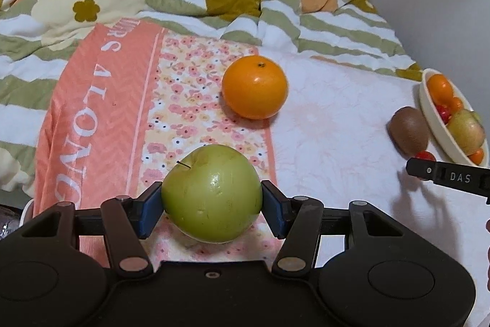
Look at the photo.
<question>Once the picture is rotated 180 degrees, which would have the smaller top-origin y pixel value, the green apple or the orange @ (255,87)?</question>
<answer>the green apple</answer>
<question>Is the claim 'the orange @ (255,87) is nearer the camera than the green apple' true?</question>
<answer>no</answer>
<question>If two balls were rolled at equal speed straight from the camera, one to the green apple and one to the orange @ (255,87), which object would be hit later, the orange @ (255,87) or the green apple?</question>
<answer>the orange</answer>
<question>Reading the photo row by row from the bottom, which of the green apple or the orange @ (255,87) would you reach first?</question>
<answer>the green apple</answer>
